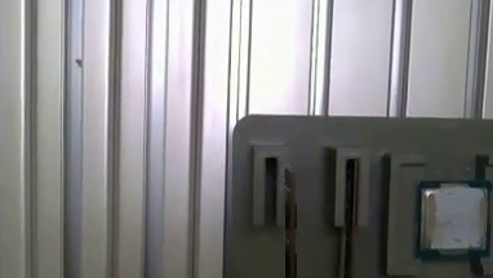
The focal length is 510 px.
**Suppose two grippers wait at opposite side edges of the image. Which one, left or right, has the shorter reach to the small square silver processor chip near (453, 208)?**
Right

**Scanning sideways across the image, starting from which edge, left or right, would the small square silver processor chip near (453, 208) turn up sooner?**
Right

